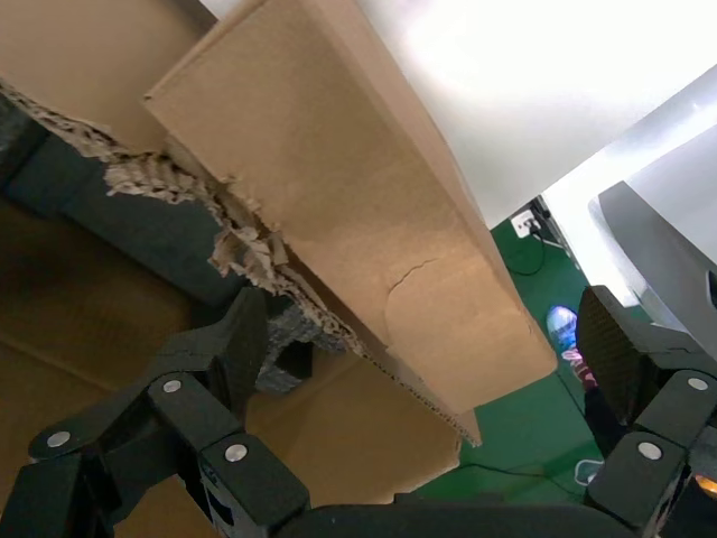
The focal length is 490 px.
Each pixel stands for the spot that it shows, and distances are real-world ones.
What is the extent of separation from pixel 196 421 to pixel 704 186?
30.99 inches

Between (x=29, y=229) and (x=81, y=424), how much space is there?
1.248 ft

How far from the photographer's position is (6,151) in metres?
0.305

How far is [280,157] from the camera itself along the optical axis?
0.452 ft

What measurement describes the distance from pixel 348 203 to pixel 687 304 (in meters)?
0.644

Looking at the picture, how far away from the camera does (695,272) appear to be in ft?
1.994

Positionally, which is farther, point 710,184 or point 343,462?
point 710,184

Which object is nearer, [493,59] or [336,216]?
[336,216]

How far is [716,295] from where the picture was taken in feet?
1.903

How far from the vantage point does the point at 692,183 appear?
677 millimetres

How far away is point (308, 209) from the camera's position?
14.8 cm

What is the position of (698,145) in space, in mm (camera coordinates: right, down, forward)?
(524, -191, 722)

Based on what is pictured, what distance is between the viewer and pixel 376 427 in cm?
33.0

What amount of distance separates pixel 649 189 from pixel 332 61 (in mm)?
741

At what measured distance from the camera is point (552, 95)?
353 millimetres

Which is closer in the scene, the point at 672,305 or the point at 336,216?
the point at 336,216

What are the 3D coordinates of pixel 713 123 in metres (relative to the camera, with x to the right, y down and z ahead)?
(0.558, -0.229, 0.736)
